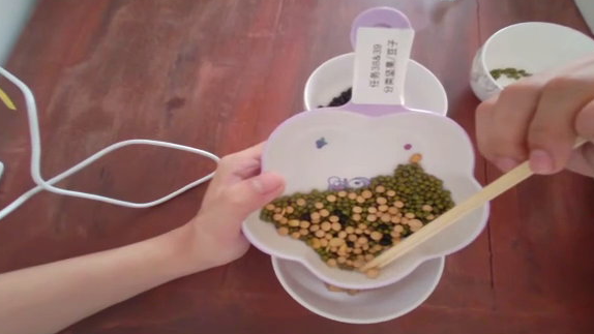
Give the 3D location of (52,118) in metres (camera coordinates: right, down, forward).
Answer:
(-0.228, -0.060, 0.309)

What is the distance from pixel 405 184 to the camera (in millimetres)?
220

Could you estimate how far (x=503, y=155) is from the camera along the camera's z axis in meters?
0.16

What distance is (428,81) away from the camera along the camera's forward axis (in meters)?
0.28

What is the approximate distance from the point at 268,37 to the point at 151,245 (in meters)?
0.29

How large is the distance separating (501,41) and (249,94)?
0.777ft

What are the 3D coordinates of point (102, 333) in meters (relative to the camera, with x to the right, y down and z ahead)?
(-0.151, 0.172, 0.260)

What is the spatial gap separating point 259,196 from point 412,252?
110mm

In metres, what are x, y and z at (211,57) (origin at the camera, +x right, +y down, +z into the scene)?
(-0.087, -0.149, 0.334)

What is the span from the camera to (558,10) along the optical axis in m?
0.37

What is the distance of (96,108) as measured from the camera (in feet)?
1.02

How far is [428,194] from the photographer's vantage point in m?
0.22

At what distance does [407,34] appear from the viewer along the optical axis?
0.17 metres

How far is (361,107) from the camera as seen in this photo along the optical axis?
0.17 metres

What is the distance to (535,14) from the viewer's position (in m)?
0.37
